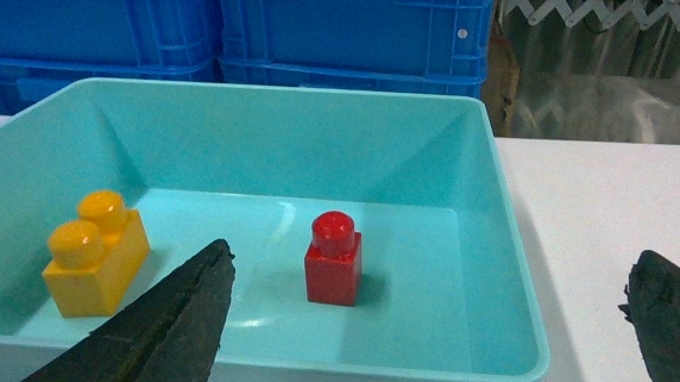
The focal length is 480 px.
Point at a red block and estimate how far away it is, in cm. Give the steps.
Pixel: (334, 260)
Opposite edges: (331, 303), (334, 210)
Size in the image = sqrt((334 - 331)^2 + (303 - 210)^2) = 93 px
Actual size: about 6.0 cm
Distance from the camera = focal length * actual size / size in the image = 480 * 6.0 / 93 = 31.0 cm
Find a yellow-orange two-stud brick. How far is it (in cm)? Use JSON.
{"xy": [95, 252], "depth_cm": 27.5}
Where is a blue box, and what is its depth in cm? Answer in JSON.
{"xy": [510, 248], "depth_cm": 22.1}
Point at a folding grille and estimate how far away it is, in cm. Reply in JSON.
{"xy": [619, 4], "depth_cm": 126.3}
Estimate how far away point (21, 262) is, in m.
0.31
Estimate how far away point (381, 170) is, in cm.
39.0
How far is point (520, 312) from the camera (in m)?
0.19
